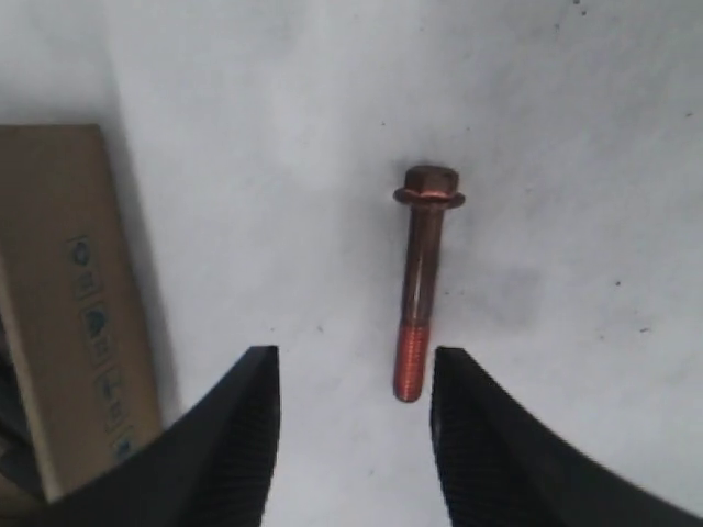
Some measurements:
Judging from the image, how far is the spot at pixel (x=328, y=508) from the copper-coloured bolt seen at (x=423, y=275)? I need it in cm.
10.1 cm
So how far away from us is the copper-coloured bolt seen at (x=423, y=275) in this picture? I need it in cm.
16.9 cm
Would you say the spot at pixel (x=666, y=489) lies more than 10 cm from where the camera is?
yes
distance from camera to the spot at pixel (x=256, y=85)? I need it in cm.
17.5 cm
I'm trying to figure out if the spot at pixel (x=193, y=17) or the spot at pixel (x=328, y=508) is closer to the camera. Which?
the spot at pixel (x=193, y=17)
